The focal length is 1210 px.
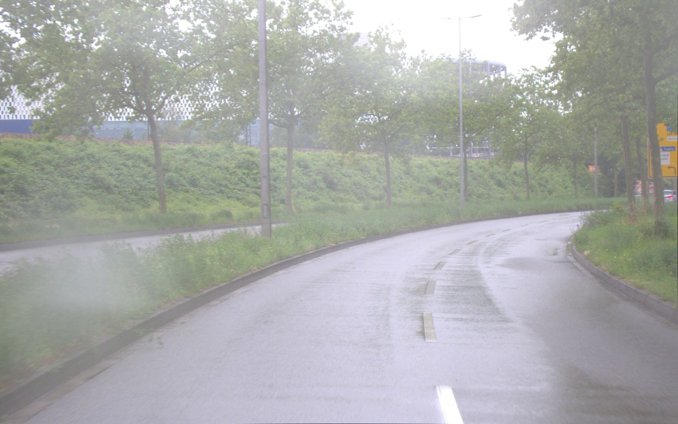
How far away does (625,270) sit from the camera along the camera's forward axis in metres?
21.0

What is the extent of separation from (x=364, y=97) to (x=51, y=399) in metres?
56.5

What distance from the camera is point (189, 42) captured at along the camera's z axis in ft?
148

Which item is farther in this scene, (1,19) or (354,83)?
(354,83)

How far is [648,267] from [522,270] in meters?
4.61

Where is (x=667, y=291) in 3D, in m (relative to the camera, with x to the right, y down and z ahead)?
(4.74, 1.19, 17.33)

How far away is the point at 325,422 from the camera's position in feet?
27.0

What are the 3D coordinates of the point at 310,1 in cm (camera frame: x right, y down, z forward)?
(-135, -1042, 6153)

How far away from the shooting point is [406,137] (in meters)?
77.5

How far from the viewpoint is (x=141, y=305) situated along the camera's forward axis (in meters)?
12.0

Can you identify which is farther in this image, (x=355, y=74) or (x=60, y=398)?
(x=355, y=74)

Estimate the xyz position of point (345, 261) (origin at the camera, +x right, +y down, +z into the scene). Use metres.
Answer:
(0.21, 1.17, 26.76)

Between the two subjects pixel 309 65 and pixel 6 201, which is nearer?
pixel 309 65

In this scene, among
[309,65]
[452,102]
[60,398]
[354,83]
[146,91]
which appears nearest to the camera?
[60,398]

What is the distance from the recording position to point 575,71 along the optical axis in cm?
4609

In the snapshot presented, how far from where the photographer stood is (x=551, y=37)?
87.0ft

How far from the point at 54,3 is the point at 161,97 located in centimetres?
1698

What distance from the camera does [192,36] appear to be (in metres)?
45.5

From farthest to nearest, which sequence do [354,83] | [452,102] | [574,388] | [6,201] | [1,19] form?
[452,102], [6,201], [354,83], [1,19], [574,388]

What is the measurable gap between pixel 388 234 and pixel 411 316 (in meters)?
23.1

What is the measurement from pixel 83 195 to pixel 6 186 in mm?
4894

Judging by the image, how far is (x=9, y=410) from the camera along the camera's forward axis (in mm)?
7942

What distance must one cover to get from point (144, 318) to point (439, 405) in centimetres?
427
